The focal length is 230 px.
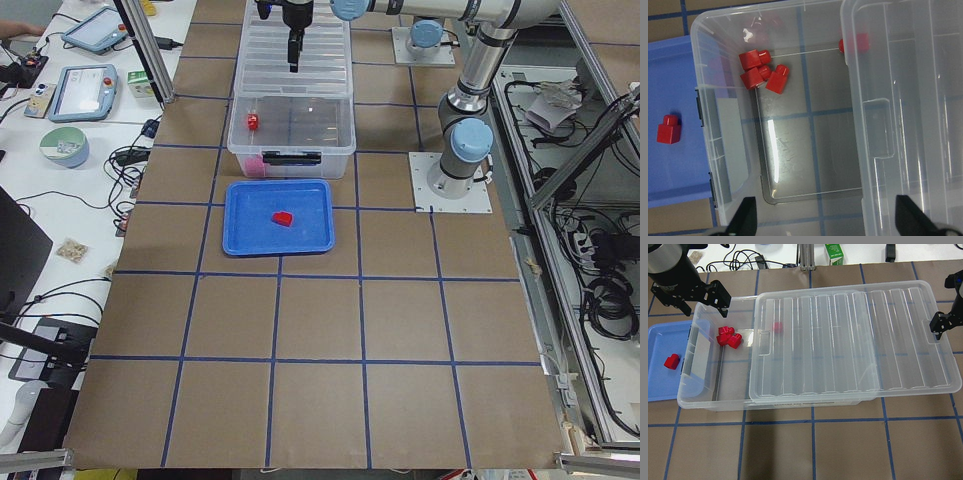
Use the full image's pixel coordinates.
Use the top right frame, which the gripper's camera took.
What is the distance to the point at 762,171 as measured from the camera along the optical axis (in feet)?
1.646

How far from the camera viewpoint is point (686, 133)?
496 millimetres

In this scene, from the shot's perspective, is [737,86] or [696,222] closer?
[737,86]

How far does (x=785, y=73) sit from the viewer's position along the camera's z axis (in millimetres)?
458

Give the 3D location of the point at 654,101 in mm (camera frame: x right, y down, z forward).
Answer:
(-327, -38, 491)

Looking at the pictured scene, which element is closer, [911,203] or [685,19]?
[911,203]

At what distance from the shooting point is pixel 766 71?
45.2cm

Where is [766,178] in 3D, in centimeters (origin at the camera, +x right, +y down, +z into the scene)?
(-8.9, 13.1, 50.3)

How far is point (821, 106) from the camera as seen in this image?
490 millimetres

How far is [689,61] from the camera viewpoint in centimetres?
48.3

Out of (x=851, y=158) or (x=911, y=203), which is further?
(x=851, y=158)

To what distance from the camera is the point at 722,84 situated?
37.2 cm

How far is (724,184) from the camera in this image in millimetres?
349

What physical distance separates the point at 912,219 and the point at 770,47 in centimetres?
42.0

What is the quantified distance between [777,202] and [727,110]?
247mm

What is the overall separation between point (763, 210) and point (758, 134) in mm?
171

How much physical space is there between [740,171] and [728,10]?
0.853 feet

